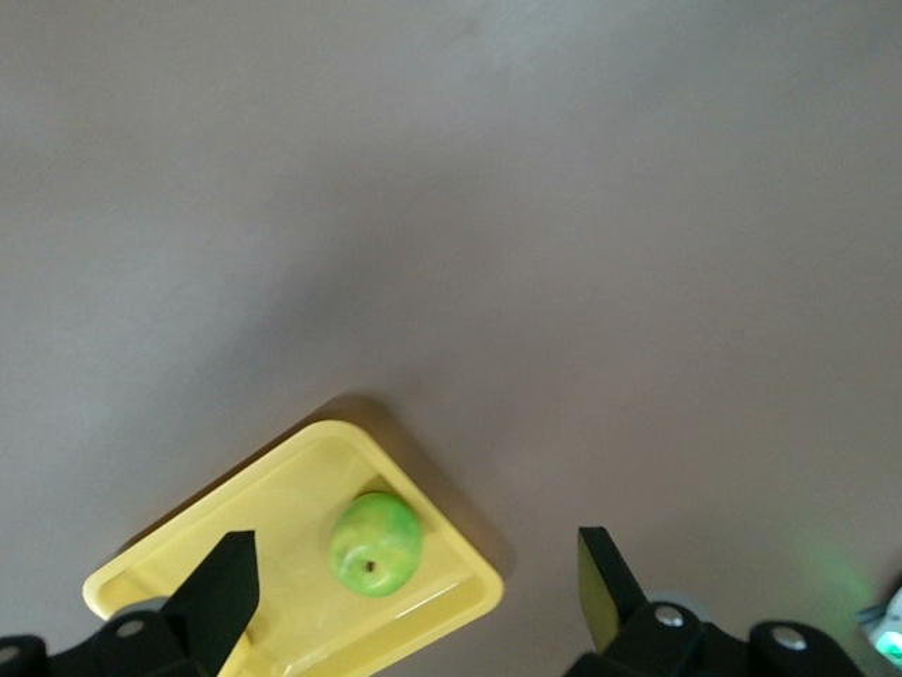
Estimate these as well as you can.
Question: is the tray at (451, 598) left of the jaws
Answer: no

Question: Estimate depth: the tray at (451, 598). I need it in millimeters.
Answer: about 557 millimetres

Question: From the wrist camera's point of view, how high or low is the tray at (451, 598) relative to the gripper's aim (millimeters)?
Answer: down 249 millimetres

